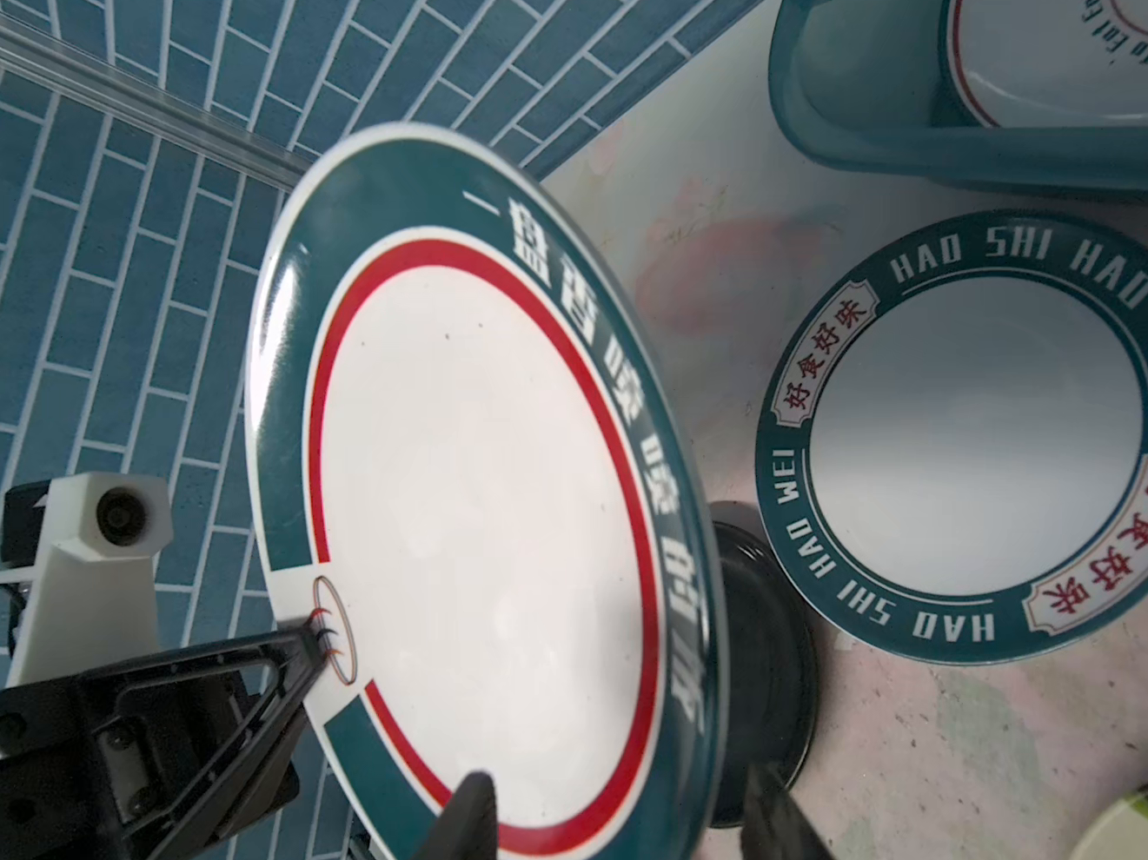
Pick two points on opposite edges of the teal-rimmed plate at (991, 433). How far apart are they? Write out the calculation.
Real span ≈ 17.5 cm
Edges: (992, 211), (992, 662)
Span in the image = 662 - 211 = 451 px
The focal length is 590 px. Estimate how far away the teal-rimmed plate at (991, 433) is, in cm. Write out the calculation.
Distance from the camera = focal length * real span / span in the image = 590 * 17.5 / 451 = 22.9 cm
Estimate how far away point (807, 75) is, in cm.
26.3
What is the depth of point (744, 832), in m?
0.096
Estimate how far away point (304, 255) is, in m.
0.155
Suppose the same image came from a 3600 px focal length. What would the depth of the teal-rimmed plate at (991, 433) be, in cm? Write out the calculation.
Distance from the camera = focal length * real span / span in the image = 3600 * 17.5 / 451 = 139.7 cm
